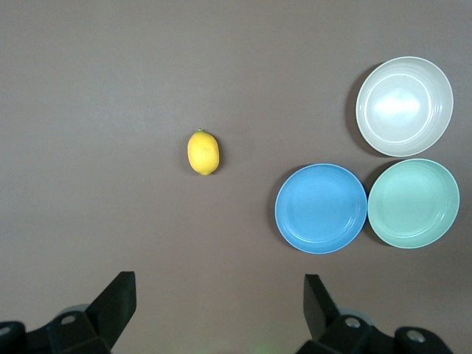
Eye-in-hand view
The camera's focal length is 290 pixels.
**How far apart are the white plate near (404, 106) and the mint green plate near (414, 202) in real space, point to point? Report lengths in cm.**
20.9 cm

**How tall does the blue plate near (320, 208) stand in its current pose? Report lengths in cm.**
1.8 cm

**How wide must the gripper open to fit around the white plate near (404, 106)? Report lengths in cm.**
19.6 cm

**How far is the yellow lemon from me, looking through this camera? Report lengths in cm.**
55.0 cm

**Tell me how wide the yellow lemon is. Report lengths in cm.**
6.0 cm

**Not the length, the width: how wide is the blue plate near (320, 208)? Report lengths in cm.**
19.7 cm

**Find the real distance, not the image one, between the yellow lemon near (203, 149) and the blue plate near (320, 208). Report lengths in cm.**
28.6 cm

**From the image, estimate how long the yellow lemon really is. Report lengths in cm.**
8.7 cm

